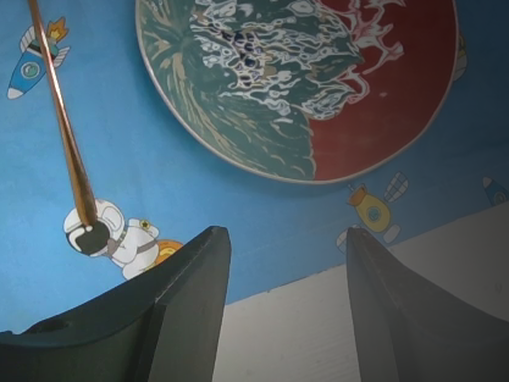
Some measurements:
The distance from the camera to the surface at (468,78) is 33.6 cm.
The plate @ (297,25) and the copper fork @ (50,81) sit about 16.2 cm from each other.
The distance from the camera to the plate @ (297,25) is 32.1 cm.
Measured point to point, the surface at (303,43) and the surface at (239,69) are 4.8 cm apart.
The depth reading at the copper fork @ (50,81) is 30.9 cm.
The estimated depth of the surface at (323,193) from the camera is 33.0 cm.
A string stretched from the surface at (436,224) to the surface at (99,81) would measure 25.1 cm.
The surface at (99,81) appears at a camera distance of 31.2 cm.
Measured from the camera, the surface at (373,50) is 32.5 cm away.
